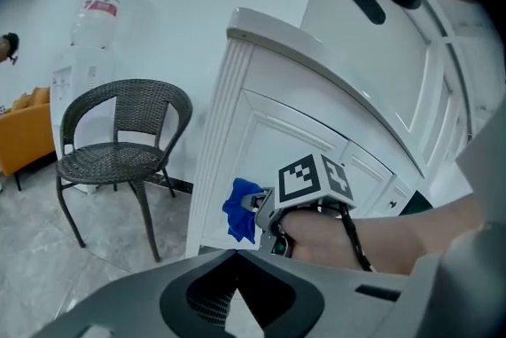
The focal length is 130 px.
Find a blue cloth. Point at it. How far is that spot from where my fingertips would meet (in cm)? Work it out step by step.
Where the fingertips would meet: pixel (247, 247), depth ≈ 11.0 cm
Blue cloth: pixel (240, 218), depth ≈ 28.3 cm
Ahead = object depth − fingertip depth = 28.3 − 11.0 = 17.3 cm
Right of the fingertips ≈ -0.4 cm
Down from the fingertips ≈ 1.8 cm
Straight-line distance = √(ahead² + right² + down²) = √(17.3² + (-0.4)² + 1.8²) = 17.4 cm
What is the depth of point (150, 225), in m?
0.393
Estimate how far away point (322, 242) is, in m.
0.121
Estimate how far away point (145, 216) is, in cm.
36.9
